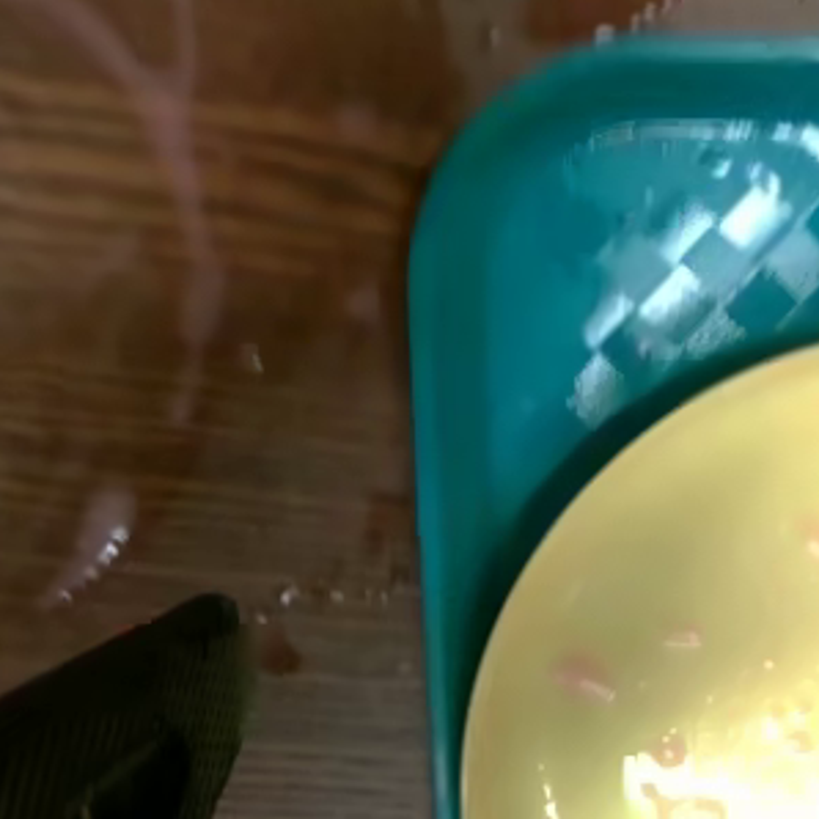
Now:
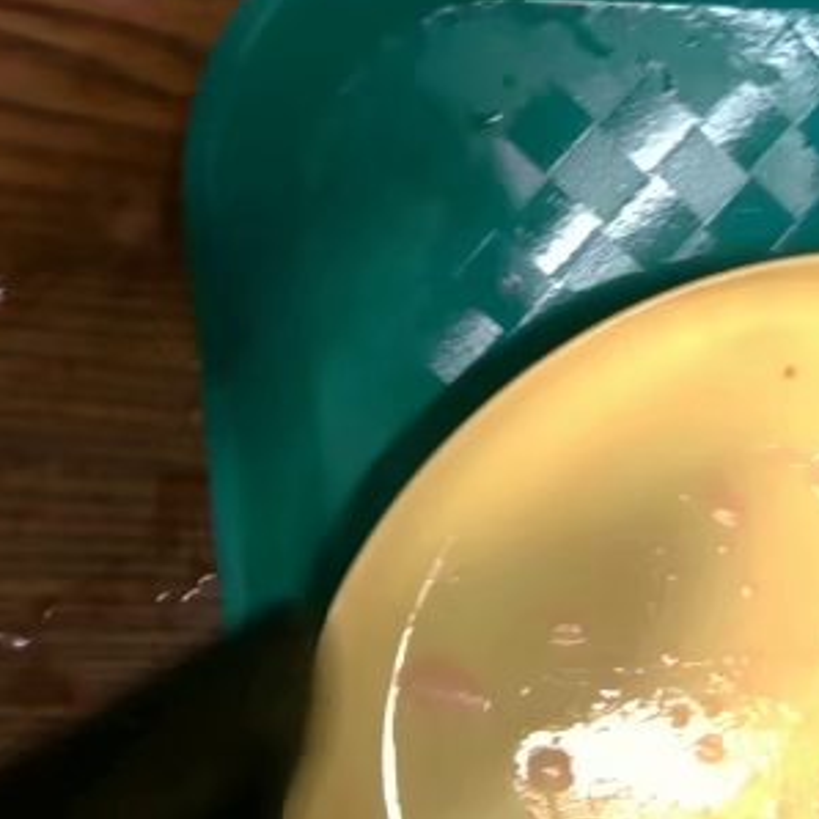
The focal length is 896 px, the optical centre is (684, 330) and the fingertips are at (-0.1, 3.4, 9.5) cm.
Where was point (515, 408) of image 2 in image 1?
[644, 456]
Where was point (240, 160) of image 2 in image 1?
[448, 255]
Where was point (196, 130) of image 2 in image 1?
[418, 233]
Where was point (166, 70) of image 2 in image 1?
[389, 185]
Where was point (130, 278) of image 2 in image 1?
[357, 344]
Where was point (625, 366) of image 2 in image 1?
[733, 421]
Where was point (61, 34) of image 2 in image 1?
[316, 161]
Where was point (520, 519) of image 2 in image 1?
[646, 544]
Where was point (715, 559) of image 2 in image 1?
[807, 583]
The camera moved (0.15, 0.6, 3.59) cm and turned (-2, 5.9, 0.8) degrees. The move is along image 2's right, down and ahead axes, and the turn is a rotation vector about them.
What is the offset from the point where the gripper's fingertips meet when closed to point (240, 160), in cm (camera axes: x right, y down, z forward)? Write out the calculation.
Same point in image 1: (448, 255)
Lens distortion: small
With the camera's turn undone = (448, 255) rotated by (2, -5.9, -0.8) degrees = (344, 224)
Parallax in x = 344 - 240 = 104 px
Pixels from centre = 344 - 684 = -340 px
Depth = (focal length × move right - pixels from centre × move ahead) / parallax = (896 × 0.15 - (-340) × 3.59) / 104 = (134.4 - (-1220.6)) / 104 = 1355 / 104 = 13.0 cm
Right of the camera = (x - centre x) × depth / focal length = (240 - 684) × 13.0 / 896 = -6.4 cm
Down from the camera = (y - centre y) × depth / focal length = (160 - 330) × 13.0 / 896 = -2.5 cm
Offset = (right, down, depth) - fingertips = (-6.4, -2.5, 13.0) - (-0.1, 3.4, 9.5) = (-6.3, -5.9, 3.5) cm
If I closed now, would that point be between the fingertips? no
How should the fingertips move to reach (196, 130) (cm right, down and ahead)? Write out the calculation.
Same point in image 1: (418, 233)
Lens distortion: small
With the camera's turn undone = (418, 233) rotated by (2, -5.9, -0.8) degrees = (311, 202)
Parallax in x = 311 - 196 = 115 px
Pixels from centre = 311 - 684 = -373 px
Depth = (focal length × move right - pixels from centre × move ahead) / parallax = (896 × 0.15 - (-373) × 3.59) / 115 = (134.4 - (-1339.07)) / 115 = 1473.47 / 115 = 12.8 cm
Right of the camera = (x - centre x) × depth / focal length = (196 - 684) × 12.8 / 896 = -7.0 cm
Down from the camera = (y - centre y) × depth / focal length = (130 - 330) × 12.8 / 896 = -2.9 cm
Offset = (right, down, depth) - fingertips = (-7.0, -2.9, 12.8) - (-0.1, 3.4, 9.5) = (-6.9, -6.3, 3.3) cm
If I closed now, would that point be between the fingertips? no
